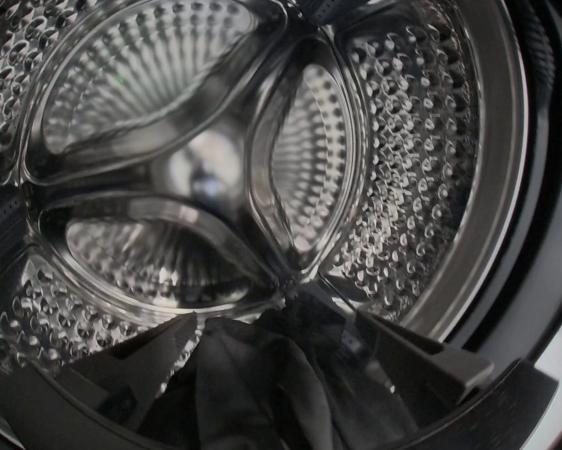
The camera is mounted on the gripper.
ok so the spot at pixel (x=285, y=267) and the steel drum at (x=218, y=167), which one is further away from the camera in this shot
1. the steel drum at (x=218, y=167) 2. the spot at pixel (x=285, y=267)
2.
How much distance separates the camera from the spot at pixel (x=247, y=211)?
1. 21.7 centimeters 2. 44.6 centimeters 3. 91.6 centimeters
1.
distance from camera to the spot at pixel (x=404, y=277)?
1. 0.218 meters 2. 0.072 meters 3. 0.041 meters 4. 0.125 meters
1.
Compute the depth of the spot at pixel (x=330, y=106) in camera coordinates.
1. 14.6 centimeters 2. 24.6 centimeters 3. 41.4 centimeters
2.
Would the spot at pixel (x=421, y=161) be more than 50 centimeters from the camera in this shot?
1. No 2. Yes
1.
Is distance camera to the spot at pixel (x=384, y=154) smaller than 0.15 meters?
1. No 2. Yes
1.
